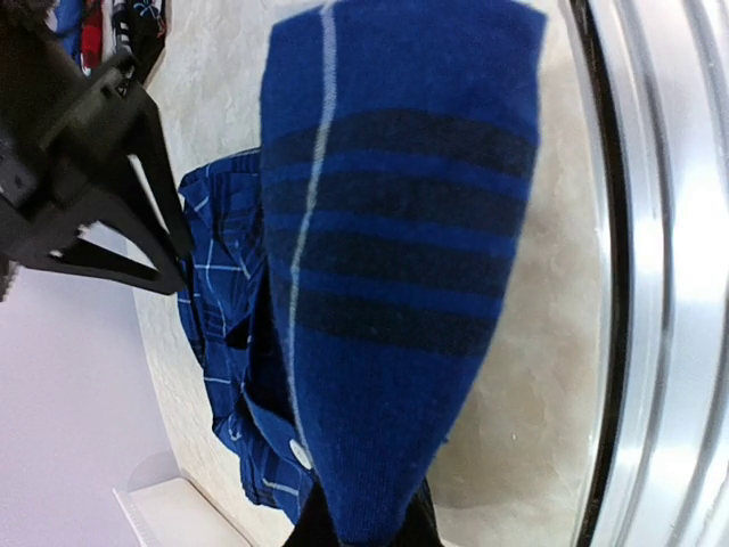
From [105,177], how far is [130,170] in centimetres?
1.6

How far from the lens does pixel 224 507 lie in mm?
510

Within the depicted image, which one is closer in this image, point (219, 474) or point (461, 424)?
point (461, 424)

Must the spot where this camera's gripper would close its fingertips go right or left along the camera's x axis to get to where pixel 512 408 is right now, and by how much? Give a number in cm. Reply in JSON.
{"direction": "right", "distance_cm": 7.5}

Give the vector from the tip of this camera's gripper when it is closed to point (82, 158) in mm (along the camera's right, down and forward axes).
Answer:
(-86, -86, 2)

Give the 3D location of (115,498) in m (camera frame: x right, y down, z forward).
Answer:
(-0.492, 0.462, 0.572)

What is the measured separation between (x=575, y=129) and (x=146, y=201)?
0.17 meters

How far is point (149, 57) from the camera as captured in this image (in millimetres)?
415

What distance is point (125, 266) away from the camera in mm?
154

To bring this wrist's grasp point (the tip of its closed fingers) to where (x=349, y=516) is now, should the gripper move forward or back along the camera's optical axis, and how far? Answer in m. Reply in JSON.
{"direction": "back", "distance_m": 0.031}

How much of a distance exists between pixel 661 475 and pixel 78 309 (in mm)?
777

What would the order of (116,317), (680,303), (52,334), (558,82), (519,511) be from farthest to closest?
(116,317) → (52,334) → (519,511) → (558,82) → (680,303)

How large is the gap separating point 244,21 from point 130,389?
660 mm

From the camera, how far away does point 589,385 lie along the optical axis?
0.15 metres

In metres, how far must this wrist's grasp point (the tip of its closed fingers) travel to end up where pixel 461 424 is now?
0.12

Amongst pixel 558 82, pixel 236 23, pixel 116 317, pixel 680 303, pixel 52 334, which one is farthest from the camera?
pixel 116 317

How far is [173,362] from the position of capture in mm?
512

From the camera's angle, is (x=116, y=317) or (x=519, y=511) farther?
(x=116, y=317)

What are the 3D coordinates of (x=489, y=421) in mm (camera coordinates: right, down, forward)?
(67, 81, 186)

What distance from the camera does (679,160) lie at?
10.9 centimetres

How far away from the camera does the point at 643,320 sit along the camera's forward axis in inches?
5.05

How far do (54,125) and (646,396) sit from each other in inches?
9.47

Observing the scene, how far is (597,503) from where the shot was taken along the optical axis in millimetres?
146

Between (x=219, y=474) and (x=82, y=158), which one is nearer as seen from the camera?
(x=82, y=158)

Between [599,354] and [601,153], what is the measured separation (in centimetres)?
8.5

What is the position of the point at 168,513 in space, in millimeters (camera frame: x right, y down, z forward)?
(-314, 398, 488)

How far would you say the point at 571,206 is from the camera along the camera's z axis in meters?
0.14
